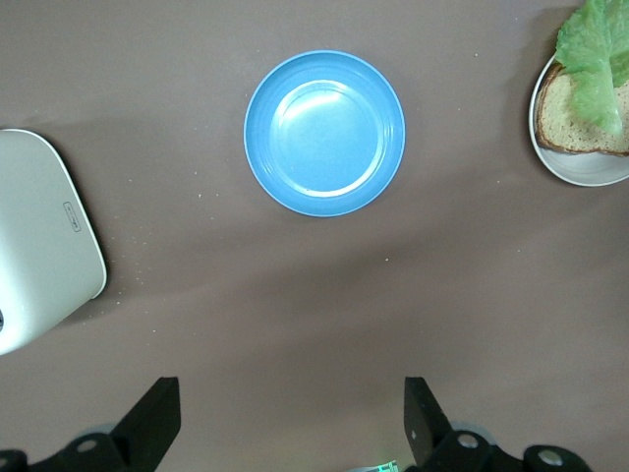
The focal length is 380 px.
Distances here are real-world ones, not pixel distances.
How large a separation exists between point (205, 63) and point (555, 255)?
0.545 m

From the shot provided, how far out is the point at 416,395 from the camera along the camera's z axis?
0.132 meters

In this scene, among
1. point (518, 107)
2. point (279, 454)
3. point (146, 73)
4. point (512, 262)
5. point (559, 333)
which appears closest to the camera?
point (146, 73)

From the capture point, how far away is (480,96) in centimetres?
48.6

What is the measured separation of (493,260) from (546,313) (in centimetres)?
12.8

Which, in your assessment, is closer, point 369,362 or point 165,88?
point 165,88

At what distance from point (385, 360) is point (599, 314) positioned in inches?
13.16

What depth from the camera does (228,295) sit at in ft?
1.787

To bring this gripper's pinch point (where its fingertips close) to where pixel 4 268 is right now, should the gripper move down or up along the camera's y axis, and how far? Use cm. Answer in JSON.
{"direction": "up", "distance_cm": 3.5}

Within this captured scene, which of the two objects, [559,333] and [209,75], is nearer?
[209,75]

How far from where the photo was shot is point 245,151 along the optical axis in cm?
49.2

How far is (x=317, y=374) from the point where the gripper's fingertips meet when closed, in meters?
0.445

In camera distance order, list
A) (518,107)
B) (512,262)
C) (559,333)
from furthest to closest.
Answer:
(559,333) → (512,262) → (518,107)

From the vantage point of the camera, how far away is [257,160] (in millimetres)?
478

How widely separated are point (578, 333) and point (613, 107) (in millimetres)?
339

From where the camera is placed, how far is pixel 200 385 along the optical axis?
58.3 centimetres

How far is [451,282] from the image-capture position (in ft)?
1.817

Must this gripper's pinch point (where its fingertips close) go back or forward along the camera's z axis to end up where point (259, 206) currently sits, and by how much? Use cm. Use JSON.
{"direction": "forward", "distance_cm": 34.8}

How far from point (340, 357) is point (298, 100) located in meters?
0.372

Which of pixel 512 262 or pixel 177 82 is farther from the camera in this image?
pixel 512 262

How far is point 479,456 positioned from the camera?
97 millimetres

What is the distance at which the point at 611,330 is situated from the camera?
0.587 metres

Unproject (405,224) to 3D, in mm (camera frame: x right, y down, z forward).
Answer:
(121, -21, 527)

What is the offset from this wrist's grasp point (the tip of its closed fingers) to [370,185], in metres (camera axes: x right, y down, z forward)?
(0.078, -0.134, 0.332)

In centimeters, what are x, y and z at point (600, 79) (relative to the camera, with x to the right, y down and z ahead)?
(32.9, -18.8, 44.0)

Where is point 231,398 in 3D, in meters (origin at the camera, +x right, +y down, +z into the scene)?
(-0.135, 0.247, 0.592)

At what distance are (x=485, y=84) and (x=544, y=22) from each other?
3.88 inches
